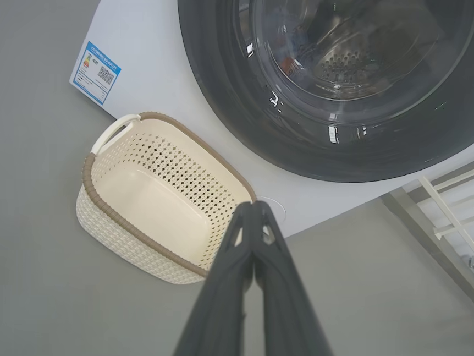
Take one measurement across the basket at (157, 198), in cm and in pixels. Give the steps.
True size ≈ 23.2 cm
Edges: (120, 255), (197, 137)
Size in the image = √((197 − 120)² + (255 − 137)²) = 141 px
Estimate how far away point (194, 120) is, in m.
0.492
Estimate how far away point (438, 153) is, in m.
0.385
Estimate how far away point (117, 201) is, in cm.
48.1
